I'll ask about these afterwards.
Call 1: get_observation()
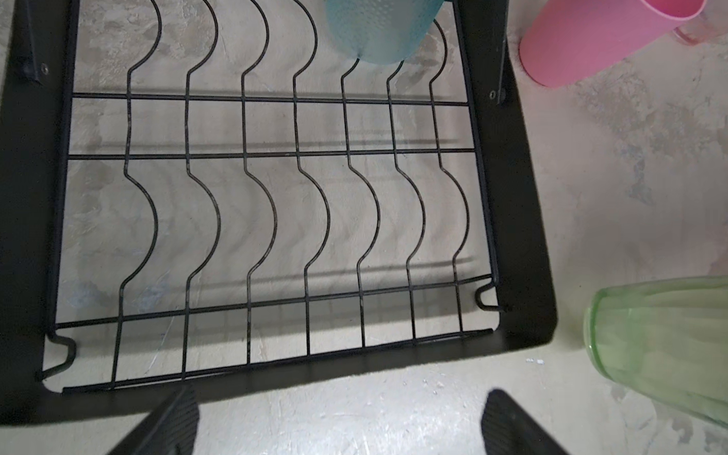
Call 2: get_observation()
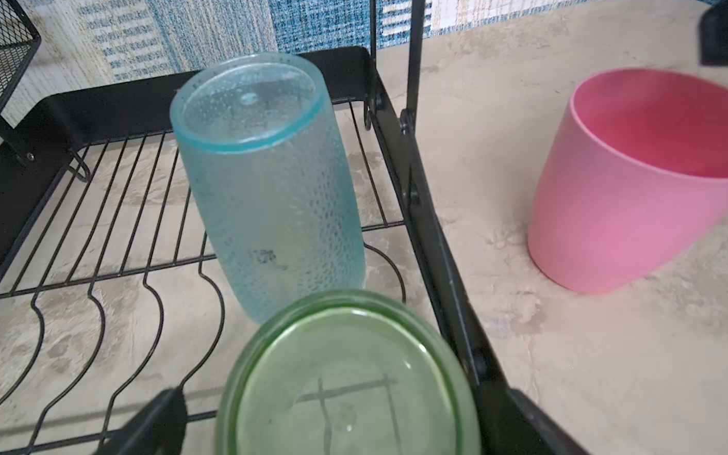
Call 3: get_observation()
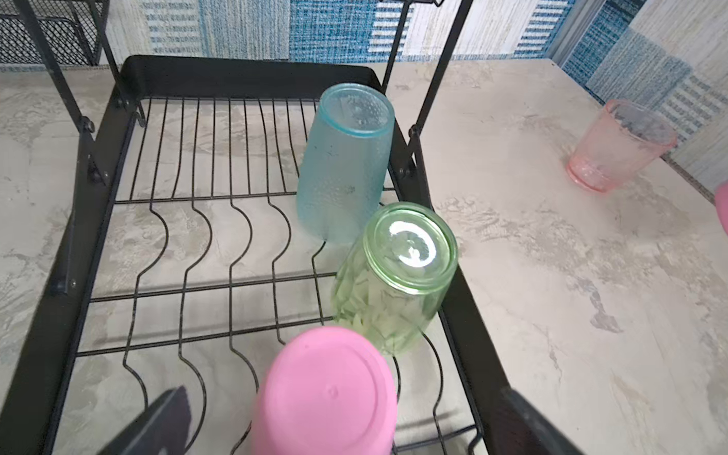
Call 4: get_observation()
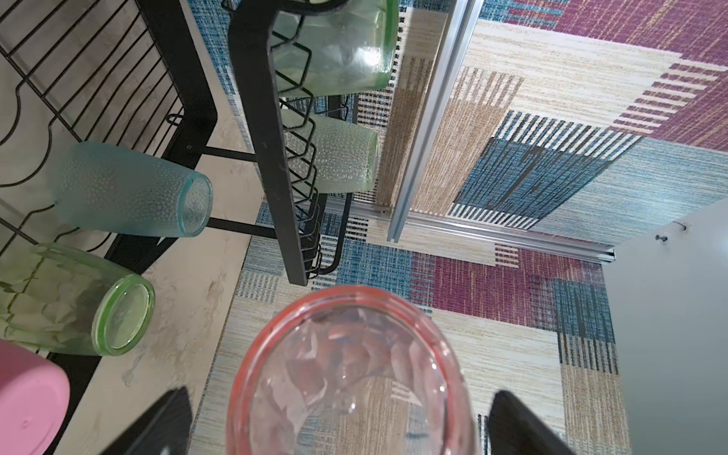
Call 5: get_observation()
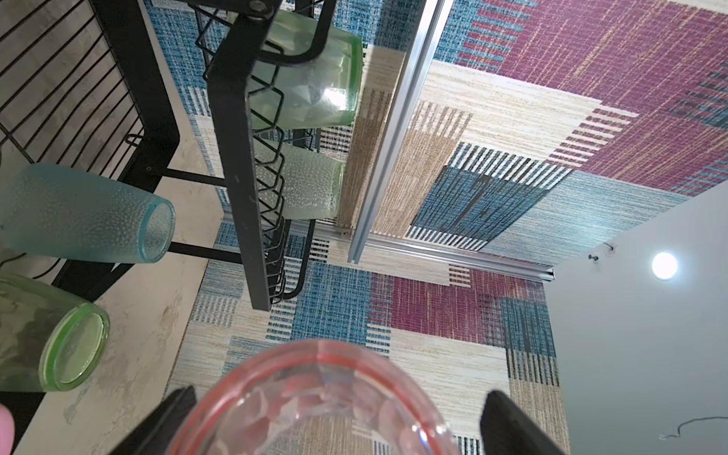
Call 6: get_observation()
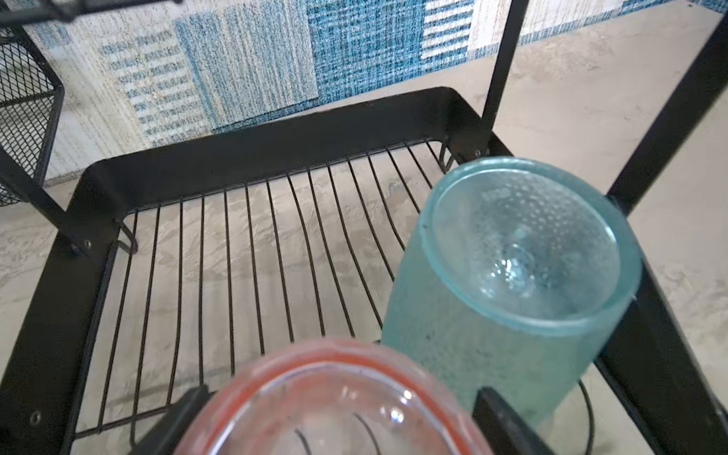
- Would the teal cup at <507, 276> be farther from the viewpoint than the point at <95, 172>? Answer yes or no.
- No
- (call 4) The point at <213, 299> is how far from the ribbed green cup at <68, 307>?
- Around 487mm
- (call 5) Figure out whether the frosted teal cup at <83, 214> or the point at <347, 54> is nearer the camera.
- The point at <347, 54>
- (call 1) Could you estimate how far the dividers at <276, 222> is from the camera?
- Around 233mm
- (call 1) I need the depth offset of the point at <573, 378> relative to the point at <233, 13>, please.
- Around 54mm
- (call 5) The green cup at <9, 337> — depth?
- Around 233mm
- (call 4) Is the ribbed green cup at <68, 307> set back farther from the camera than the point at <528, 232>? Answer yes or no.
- No
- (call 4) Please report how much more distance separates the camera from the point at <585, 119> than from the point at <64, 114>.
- Around 292mm
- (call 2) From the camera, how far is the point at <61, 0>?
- Around 324mm
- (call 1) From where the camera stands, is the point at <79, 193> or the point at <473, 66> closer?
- The point at <79, 193>
